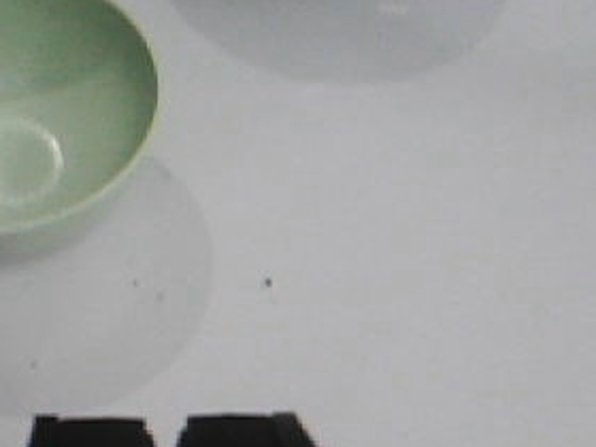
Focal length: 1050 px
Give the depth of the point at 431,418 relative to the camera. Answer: Roughly 40.2 cm.
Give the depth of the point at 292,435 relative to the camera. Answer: Roughly 11.1 cm.
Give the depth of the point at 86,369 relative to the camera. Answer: Roughly 38.9 cm.
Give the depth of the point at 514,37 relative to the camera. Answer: Roughly 51.5 cm.
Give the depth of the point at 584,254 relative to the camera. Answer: Roughly 45.3 cm.
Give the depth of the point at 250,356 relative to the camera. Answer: Roughly 40.2 cm.
